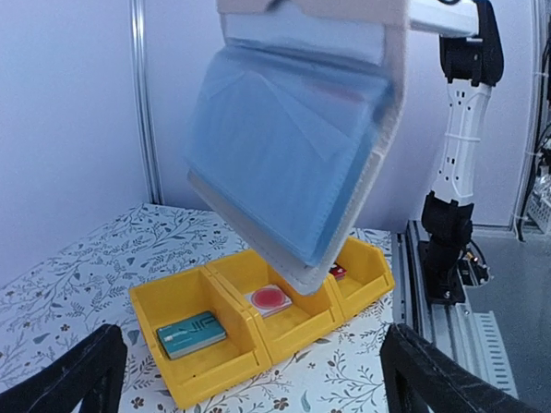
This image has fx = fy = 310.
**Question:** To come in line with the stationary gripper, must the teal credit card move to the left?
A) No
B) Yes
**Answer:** A

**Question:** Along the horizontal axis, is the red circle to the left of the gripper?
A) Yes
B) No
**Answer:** B

